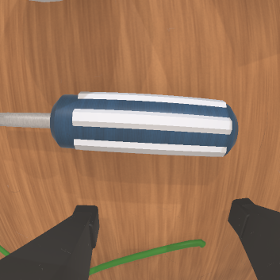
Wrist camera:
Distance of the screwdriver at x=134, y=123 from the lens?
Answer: Around 6.6 centimeters.
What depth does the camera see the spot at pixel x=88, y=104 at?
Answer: Around 6.8 centimeters.
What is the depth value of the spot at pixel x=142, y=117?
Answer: Around 6.6 centimeters.
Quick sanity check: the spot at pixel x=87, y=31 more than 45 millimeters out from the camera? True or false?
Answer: True.
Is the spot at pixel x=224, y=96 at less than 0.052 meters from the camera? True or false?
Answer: False.
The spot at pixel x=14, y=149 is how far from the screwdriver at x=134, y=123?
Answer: Around 7.0 centimeters.
